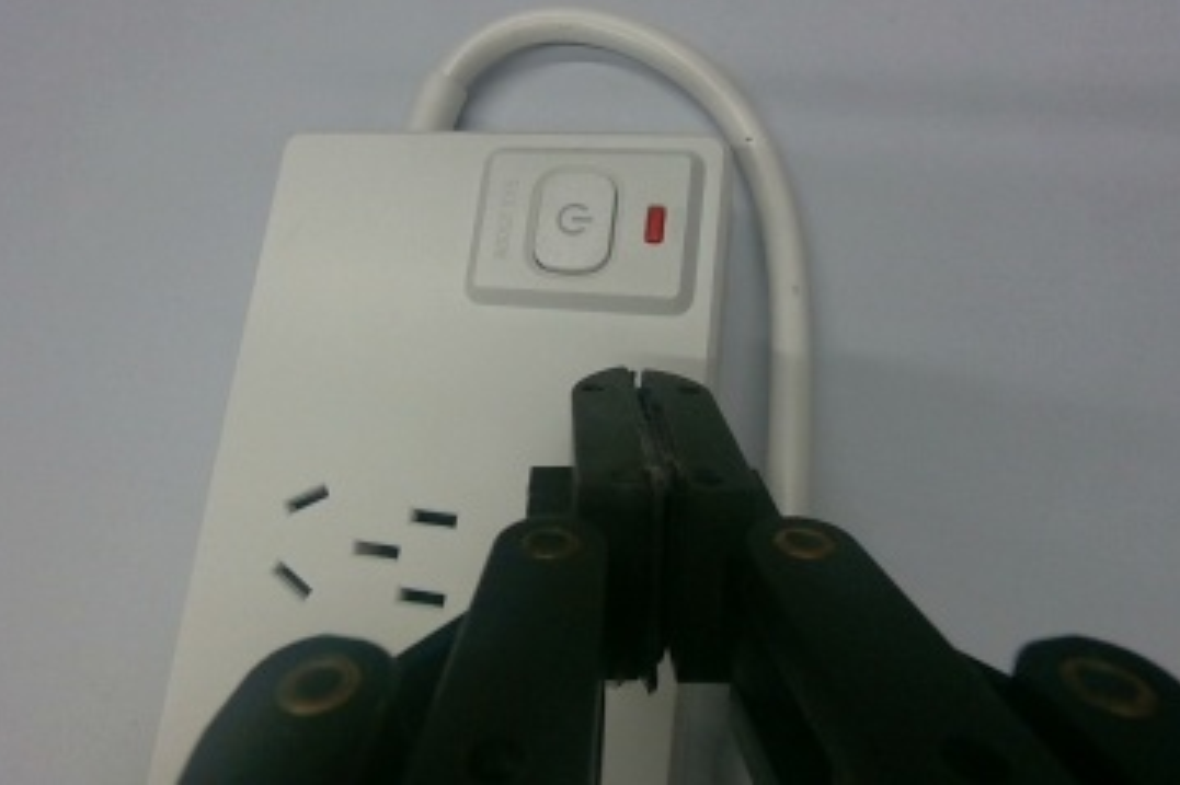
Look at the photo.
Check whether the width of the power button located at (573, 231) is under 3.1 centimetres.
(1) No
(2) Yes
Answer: 2
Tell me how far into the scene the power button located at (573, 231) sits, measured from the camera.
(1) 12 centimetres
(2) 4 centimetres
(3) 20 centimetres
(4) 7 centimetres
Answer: 1
